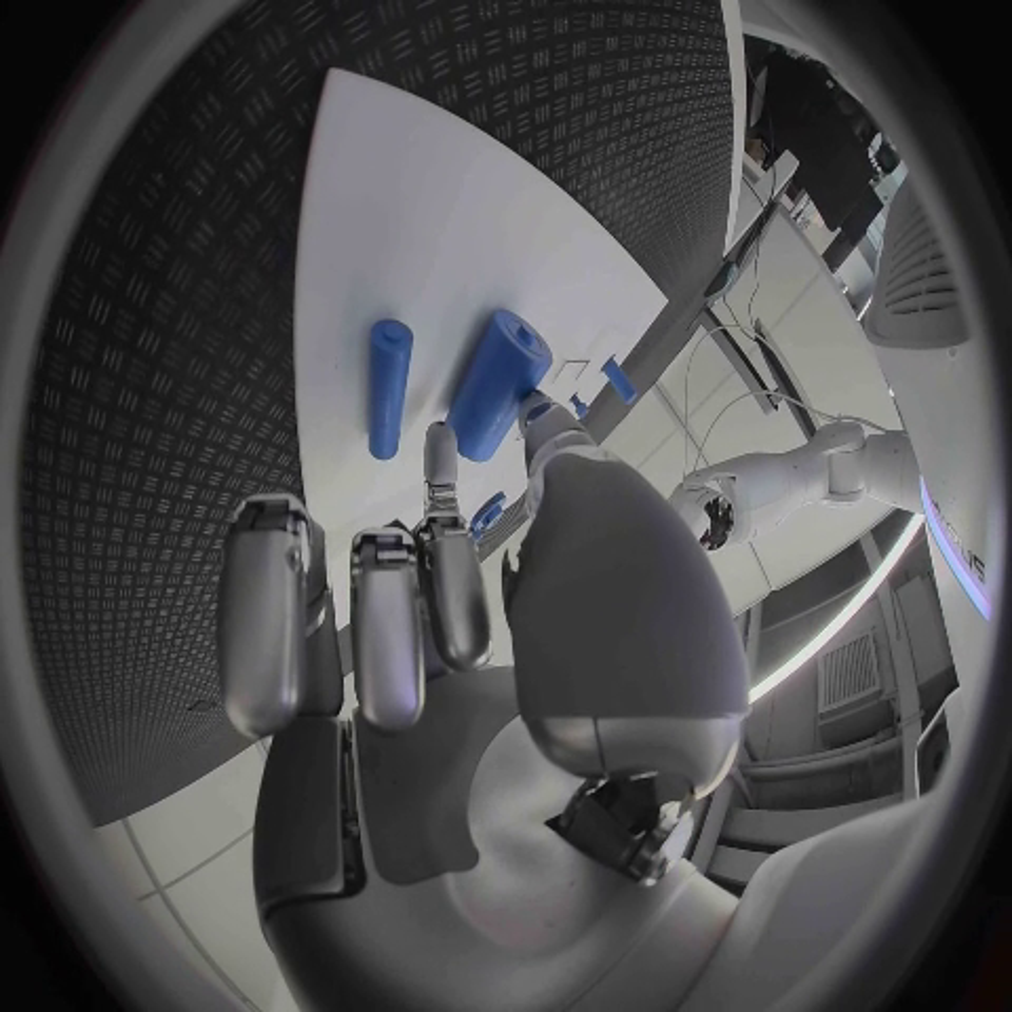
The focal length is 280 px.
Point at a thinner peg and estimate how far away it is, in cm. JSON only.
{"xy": [388, 384], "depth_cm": 8.8}
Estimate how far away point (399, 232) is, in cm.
6.5
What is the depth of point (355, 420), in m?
0.108
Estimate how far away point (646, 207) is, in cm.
12.5
